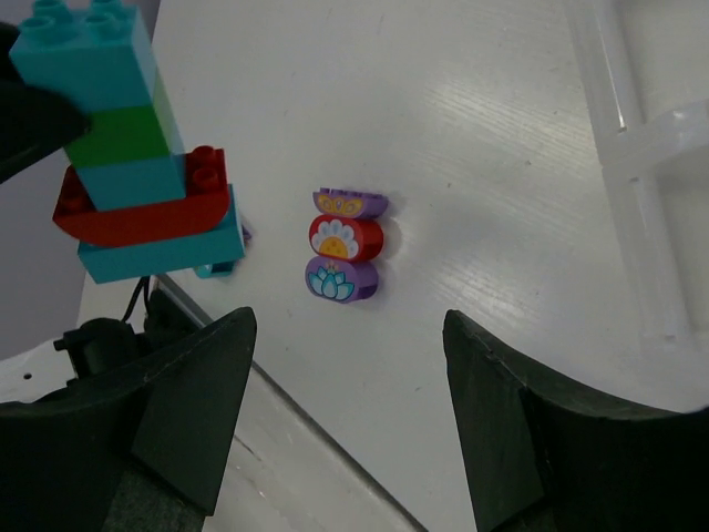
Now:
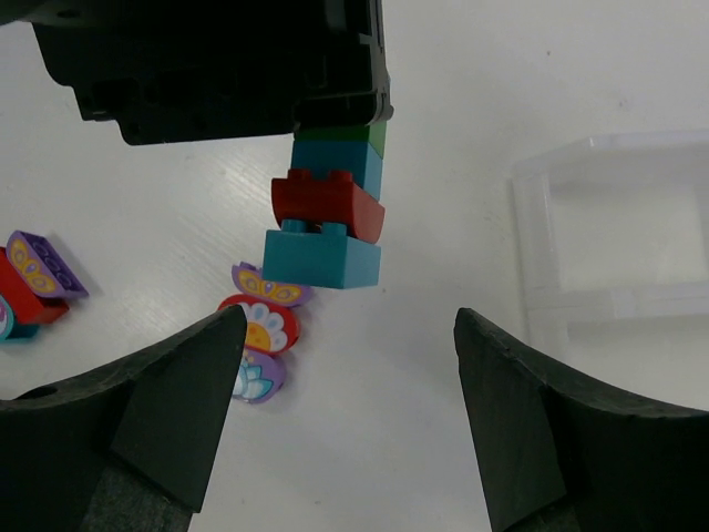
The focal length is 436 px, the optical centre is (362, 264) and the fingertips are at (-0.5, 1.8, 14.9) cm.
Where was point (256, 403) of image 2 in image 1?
[345, 303]
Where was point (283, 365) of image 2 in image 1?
[373, 268]
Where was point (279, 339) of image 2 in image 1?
[353, 247]
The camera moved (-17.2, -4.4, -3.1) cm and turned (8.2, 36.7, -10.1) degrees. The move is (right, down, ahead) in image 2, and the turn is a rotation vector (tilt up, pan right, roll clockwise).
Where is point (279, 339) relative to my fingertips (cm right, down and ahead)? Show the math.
Match in image 1: (353, 247)
Lens distortion: small
Without the rotation = (353, 247) rotated by (-8.2, -36.7, 10.1) degrees = (21, 284)
Shift in x = 21 − 279 = -258 px
Pixels from centre = 21 − 362 = -341 px
Depth = (focal length × move right − pixels from centre × move ahead) / shift = (436 × (-17.2) − (-341) × (-3.1)) / (-258) = (-7499.2 − 1057.1) / (-258) = -8556.3 / (-258) = 33.2 cm
Right of the camera = (x − centre x) × depth / focal length = (279 − 362) × 33.2 / 436 = -6.3 cm
Down from the camera = (y − centre y) × depth / focal length = (339 − 264) × 33.2 / 436 = 5.7 cm
Offset = (right, down, depth) − fingertips = (-6.3, 5.7, 33.2) − (-0.5, 1.8, 14.9) = (-5.8, 3.9, 18.3) cm
Is that point where the fingertips would close? no
